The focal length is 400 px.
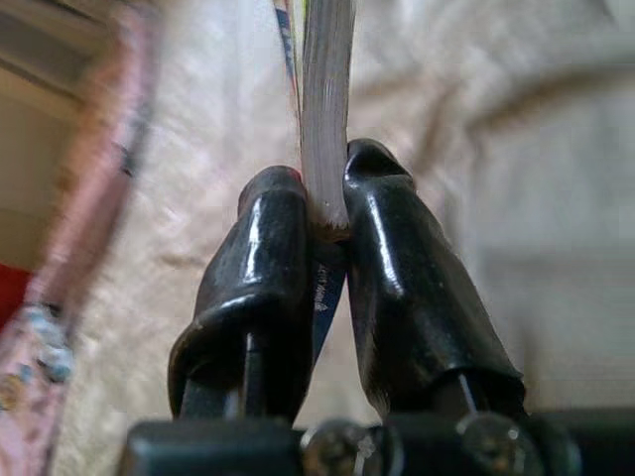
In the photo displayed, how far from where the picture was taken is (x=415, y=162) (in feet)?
1.054

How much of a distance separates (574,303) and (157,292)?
57.3cm

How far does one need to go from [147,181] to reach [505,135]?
735 mm

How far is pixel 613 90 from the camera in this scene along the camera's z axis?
227 millimetres

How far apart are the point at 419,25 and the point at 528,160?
7.36 inches

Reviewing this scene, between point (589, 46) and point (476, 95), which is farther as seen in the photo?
point (476, 95)

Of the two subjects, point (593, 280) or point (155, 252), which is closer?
point (593, 280)

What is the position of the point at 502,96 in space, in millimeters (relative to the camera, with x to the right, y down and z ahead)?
(133, -98, 277)

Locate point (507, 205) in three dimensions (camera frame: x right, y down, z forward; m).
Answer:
(0.125, -0.019, 0.254)

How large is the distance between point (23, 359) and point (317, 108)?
1032mm

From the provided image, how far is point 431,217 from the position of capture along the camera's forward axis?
6.8cm

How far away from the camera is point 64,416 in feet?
2.565

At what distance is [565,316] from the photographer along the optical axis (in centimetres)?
21.1

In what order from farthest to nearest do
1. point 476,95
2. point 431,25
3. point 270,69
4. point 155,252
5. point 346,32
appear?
point 155,252 → point 270,69 → point 431,25 → point 476,95 → point 346,32

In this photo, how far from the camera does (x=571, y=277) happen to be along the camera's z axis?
0.214 m

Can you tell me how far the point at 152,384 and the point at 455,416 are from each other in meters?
0.572

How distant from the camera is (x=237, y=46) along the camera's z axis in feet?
2.184

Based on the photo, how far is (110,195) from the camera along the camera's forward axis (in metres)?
0.871

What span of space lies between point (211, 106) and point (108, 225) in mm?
391

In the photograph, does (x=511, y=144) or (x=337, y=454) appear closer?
(x=337, y=454)

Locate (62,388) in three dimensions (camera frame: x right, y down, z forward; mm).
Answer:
(-529, 319, 830)

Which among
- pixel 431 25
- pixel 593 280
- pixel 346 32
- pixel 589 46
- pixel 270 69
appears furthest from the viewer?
pixel 270 69

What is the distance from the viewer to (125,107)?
960 millimetres
